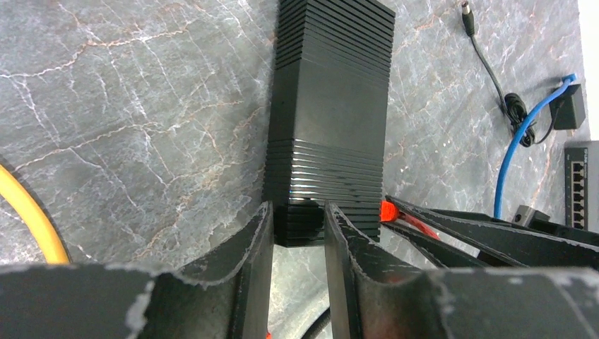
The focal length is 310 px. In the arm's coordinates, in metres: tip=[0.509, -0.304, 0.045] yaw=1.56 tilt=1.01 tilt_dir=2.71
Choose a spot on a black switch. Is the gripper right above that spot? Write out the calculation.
Black switch: at (329, 105)
Where the gripper would land: (300, 208)
Offset right in the image ≈ 0.017 m
Offset up in the image ≈ 0.052 m
Image right, in the arm's axes = (cos(yaw), sin(yaw)) = (cos(1.56), sin(1.56)) = (0.011, 1.000)
Image up, in the arm's axes = (-sin(yaw), cos(yaw)) = (-1.000, 0.011)
Move = offset right * image right + offset up * image up = 0.017 * (0.011, 1.000) + 0.052 * (-1.000, 0.011) = (-0.052, 0.018) m
Goal = tip + move = (0.509, -0.304) + (-0.052, 0.018) = (0.457, -0.286) m
Length of the move = sqrt((-0.052)^2 + 0.018^2) = 0.055 m
Lined up (within 0.02 m)? 0.055 >= 0.02, so no
